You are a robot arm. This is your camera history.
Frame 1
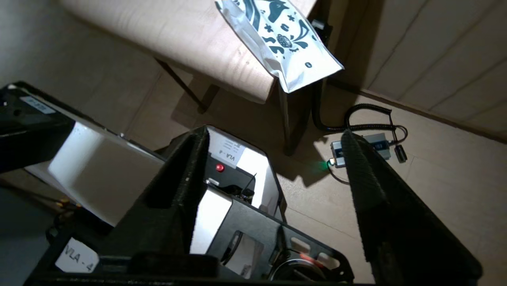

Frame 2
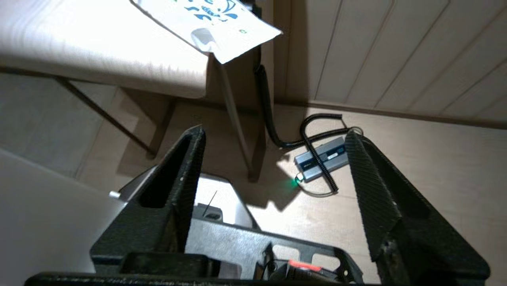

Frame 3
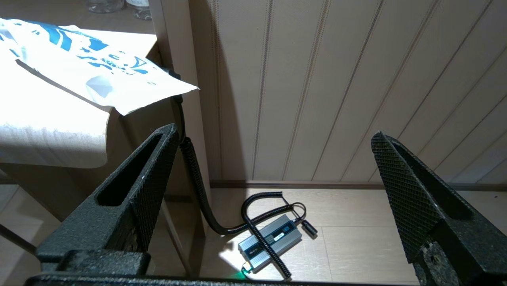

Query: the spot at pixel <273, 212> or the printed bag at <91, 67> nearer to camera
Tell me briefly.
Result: the printed bag at <91, 67>
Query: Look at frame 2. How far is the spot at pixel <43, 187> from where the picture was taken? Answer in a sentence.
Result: It's about 0.233 meters away.
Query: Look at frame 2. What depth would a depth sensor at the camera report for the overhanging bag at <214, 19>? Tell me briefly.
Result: About 0.358 meters from the camera.
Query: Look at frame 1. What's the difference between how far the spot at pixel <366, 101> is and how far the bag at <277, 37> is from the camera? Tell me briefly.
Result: 0.704 meters more distance.
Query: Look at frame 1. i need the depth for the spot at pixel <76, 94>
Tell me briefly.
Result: Estimated at 1.440 meters.
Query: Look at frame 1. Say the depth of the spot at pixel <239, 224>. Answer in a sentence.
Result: Its depth is about 0.430 meters.
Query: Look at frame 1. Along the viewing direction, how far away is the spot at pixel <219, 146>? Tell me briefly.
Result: Close to 0.906 meters.
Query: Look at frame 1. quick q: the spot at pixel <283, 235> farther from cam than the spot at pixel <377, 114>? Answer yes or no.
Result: no
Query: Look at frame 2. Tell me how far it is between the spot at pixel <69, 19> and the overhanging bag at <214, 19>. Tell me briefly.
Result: About 0.233 meters apart.
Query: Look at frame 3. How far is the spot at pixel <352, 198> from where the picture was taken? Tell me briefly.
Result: Somewhere near 0.999 meters.
